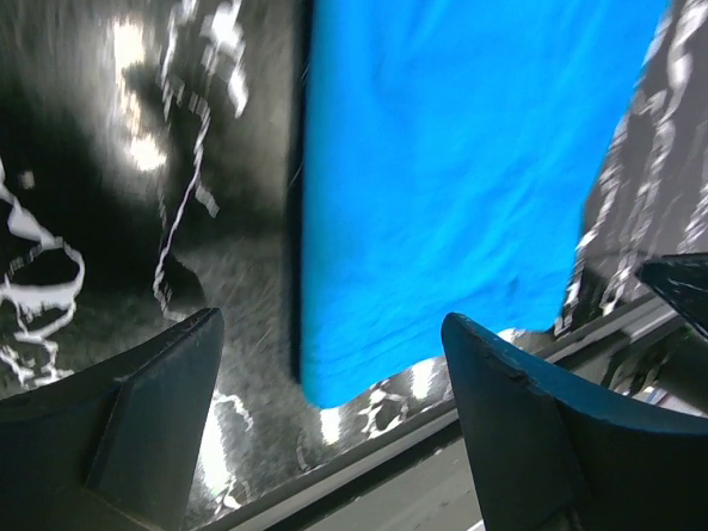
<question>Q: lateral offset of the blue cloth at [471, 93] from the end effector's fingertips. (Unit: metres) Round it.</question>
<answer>0.05 right</answer>
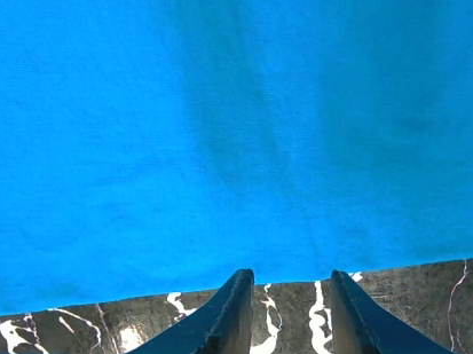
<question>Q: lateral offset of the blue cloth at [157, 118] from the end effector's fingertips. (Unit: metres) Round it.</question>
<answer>0.05 left</answer>
